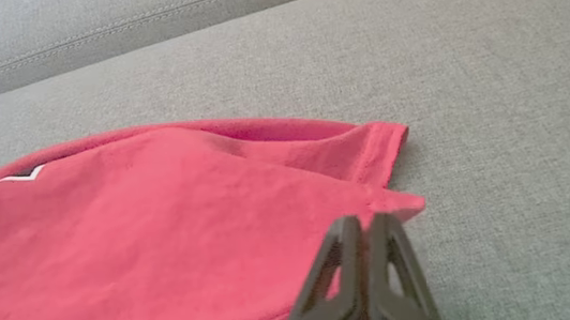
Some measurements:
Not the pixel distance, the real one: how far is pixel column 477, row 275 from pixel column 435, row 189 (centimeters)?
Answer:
5 centimetres
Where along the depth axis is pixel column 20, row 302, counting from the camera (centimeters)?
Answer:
19 centimetres
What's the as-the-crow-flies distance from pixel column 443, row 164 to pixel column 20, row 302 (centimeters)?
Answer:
17 centimetres
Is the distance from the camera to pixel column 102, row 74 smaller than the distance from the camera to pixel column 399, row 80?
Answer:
no
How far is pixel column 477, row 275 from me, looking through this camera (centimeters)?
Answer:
19 centimetres
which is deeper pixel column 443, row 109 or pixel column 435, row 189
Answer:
pixel column 443, row 109
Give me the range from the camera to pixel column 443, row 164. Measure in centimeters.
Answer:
23 centimetres
